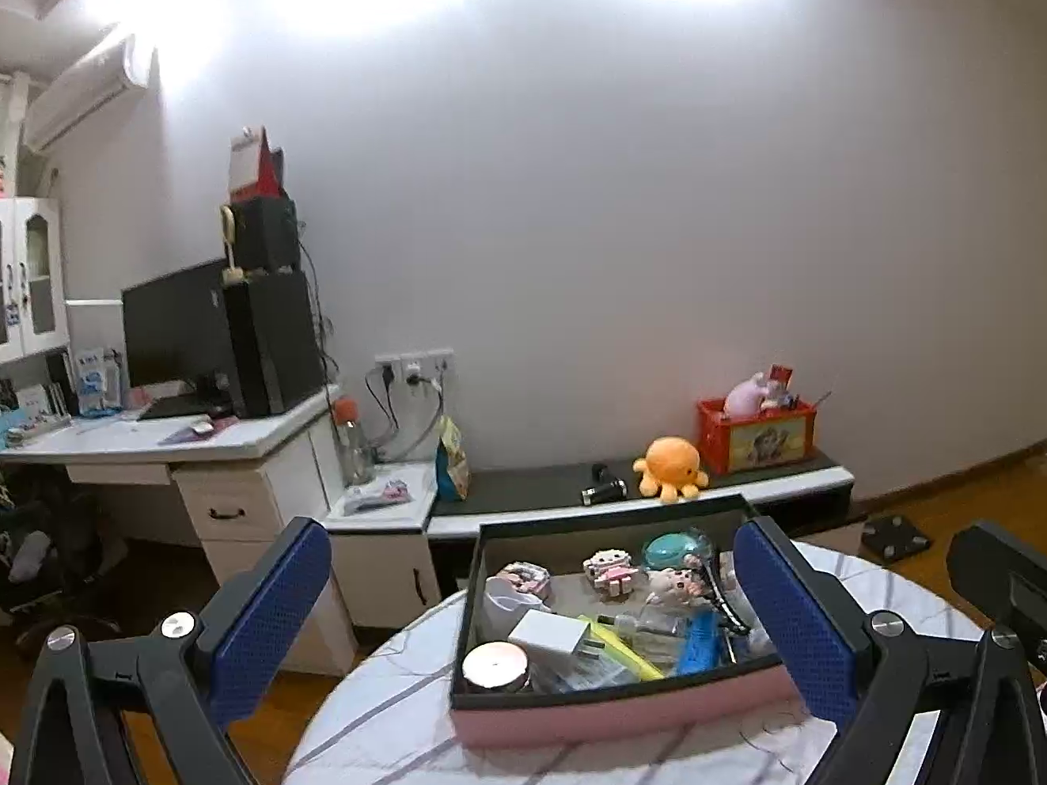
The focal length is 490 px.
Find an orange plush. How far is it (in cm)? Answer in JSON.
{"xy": [669, 464], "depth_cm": 119.6}
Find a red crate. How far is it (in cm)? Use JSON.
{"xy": [779, 434], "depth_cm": 125.6}
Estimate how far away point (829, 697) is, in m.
0.061
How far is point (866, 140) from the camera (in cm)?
125.2
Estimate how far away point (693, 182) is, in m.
1.316
